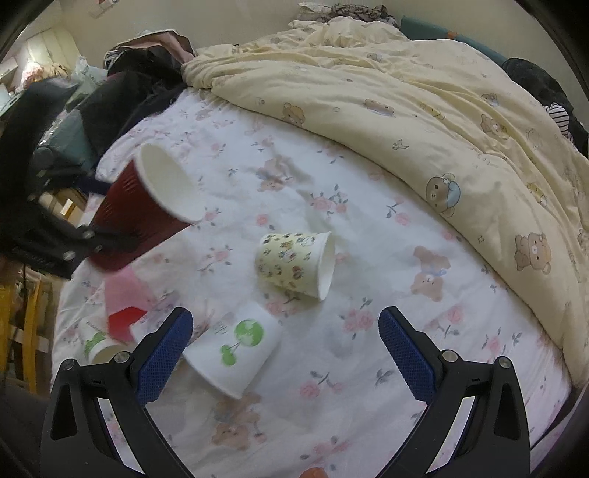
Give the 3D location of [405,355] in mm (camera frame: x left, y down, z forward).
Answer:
(-51, 47, 78)

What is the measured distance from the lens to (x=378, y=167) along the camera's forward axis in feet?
1.00

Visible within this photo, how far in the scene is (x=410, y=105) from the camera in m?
0.30

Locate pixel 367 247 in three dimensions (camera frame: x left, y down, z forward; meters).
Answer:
(-0.095, 0.003, 0.251)

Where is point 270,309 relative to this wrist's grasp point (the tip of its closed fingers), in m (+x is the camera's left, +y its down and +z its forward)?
(0.018, 0.034, 0.113)

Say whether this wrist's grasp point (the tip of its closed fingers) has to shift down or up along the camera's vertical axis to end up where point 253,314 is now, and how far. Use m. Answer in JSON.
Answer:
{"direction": "down", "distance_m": 0.024}

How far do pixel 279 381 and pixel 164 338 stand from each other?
0.532 feet

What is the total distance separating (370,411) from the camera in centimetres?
16.2

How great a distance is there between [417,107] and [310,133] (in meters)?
0.21

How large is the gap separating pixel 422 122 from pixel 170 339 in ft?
1.31

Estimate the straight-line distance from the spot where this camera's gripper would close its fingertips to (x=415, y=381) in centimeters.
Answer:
8.2

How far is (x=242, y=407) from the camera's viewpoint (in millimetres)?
188

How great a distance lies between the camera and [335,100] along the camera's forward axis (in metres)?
0.32

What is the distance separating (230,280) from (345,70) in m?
0.48

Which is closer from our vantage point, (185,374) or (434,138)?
(185,374)

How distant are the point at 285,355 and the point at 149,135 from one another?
603mm

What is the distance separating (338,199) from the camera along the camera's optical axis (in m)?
0.29

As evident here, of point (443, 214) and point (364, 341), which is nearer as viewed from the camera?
point (364, 341)

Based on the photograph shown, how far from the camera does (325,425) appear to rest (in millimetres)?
165

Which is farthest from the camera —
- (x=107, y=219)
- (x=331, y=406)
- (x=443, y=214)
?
(x=443, y=214)

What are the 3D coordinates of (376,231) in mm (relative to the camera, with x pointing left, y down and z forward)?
(-109, -17, 257)

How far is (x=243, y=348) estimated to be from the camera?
0.17m

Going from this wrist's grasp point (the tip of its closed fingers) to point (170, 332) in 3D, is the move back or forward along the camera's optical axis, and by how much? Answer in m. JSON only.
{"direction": "back", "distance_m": 0.044}

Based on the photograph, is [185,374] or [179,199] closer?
[179,199]

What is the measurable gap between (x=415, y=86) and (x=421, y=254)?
40.5cm

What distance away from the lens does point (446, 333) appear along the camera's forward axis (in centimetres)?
18.1

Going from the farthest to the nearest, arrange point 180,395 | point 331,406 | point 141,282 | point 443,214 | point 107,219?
point 141,282, point 443,214, point 180,395, point 331,406, point 107,219
